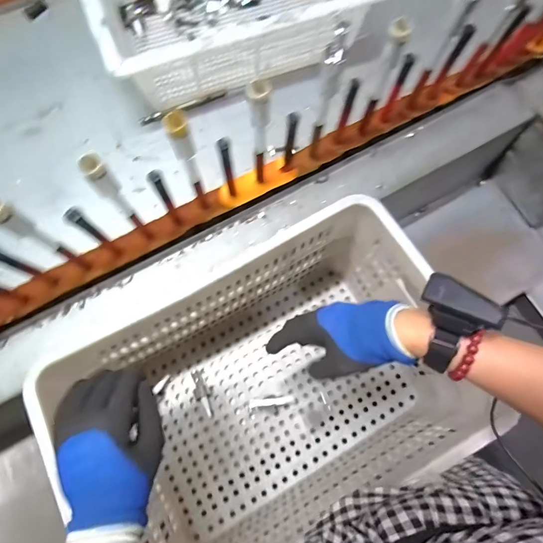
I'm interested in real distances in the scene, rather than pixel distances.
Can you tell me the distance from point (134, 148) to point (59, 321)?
1.096 ft

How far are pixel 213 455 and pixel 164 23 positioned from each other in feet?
2.863

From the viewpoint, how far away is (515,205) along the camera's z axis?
0.830m

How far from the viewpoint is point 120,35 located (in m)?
0.735

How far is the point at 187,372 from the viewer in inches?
28.20

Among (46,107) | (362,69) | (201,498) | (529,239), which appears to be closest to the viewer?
(362,69)

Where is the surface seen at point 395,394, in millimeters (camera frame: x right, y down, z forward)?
(239, 237, 698)

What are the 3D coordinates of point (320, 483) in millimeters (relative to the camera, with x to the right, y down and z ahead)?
(76, 331, 563)

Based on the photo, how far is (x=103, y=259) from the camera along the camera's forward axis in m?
0.566

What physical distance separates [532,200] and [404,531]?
0.765 metres

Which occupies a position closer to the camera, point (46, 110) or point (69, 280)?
point (69, 280)

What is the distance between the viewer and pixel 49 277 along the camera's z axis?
550 millimetres

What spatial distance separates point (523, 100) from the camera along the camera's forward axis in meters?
0.710

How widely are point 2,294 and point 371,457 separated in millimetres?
597

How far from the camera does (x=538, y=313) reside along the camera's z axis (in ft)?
2.600

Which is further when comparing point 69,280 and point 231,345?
point 231,345

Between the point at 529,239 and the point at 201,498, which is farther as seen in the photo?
the point at 529,239

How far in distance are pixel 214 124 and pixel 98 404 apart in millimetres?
512

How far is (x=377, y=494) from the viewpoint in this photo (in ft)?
1.213

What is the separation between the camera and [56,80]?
721 mm

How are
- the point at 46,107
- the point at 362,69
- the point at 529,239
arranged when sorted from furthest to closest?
the point at 529,239, the point at 46,107, the point at 362,69

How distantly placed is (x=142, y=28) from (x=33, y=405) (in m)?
0.714

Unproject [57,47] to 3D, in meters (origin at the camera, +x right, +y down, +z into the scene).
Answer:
(-0.436, -0.456, 0.733)
